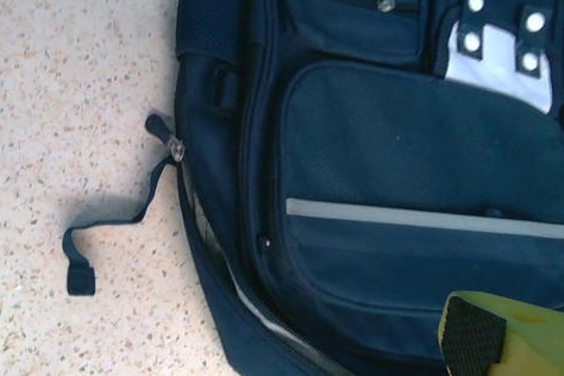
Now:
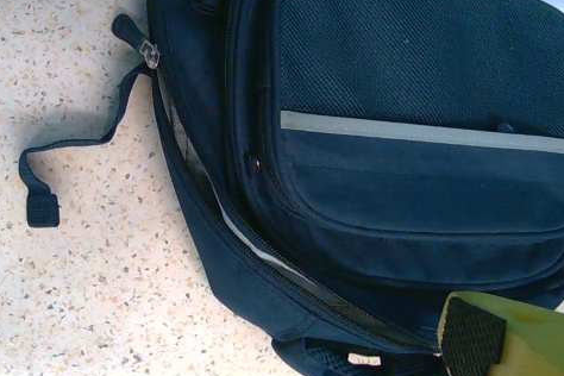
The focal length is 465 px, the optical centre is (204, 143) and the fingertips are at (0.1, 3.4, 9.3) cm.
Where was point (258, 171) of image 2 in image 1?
[268, 251]
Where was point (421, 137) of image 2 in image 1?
[415, 221]
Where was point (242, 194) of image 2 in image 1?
[254, 270]
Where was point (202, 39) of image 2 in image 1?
[221, 136]
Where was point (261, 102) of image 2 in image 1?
[270, 191]
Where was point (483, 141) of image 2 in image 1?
[474, 225]
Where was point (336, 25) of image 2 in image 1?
[335, 125]
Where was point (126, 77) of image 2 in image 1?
[156, 167]
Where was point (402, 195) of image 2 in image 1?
[399, 274]
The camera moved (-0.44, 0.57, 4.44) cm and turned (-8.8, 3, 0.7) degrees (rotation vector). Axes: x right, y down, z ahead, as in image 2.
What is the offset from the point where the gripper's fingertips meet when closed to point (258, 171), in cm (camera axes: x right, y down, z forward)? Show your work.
Same point in image 1: (268, 251)
Lens distortion: small
With the camera's turn undone = (268, 251) rotated by (8.8, -3, -0.7) degrees = (243, 177)
Shift in x = 243 - 258 = -15 px
Pixels from centre = 243 - 204 = 39 px
Depth = (focal length × move right - pixels from centre × move ahead) / shift = (465 × (-0.44) - 39 × 4.44) / (-15) = (-204.6 - 173.16) / (-15) = -377.76 / (-15) = 25.2 cm
Right of the camera = (x - centre x) × depth / focal length = (258 - 204) × 25.2 / 465 = 2.9 cm
Down from the camera = (y - centre y) × depth / focal length = (171 - 143) × 25.2 / 465 = 1.5 cm
Offset = (right, down, depth) - fingertips = (2.9, 1.5, 25.2) - (0.1, 3.4, 9.3) = (2.8, -1.9, 15.9) cm
Between the fingers? no
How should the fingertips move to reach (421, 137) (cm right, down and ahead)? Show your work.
Same point in image 1: (415, 221)
Lens distortion: small
With the camera's turn undone = (415, 221) rotated by (8.8, -3, -0.7) degrees = (384, 146)
Shift in x = 384 - 421 = -37 px
Pixels from centre = 384 - 204 = 180 px
Depth = (focal length × move right - pixels from centre × move ahead) / shift = (465 × (-0.44) - 180 × 4.44) / (-37) = (-204.6 - 799.2) / (-37) = -1003.8 / (-37) = 27.1 cm
Right of the camera = (x - centre x) × depth / focal length = (421 - 204) × 27.1 / 465 = 12.6 cm
Down from the camera = (y - centre y) × depth / focal length = (137 - 143) × 27.1 / 465 = -0.3 cm
Offset = (right, down, depth) - fingertips = (12.6, -0.3, 27.1) - (0.1, 3.4, 9.3) = (12.5, -3.7, 17.8) cm
Between the fingers? no
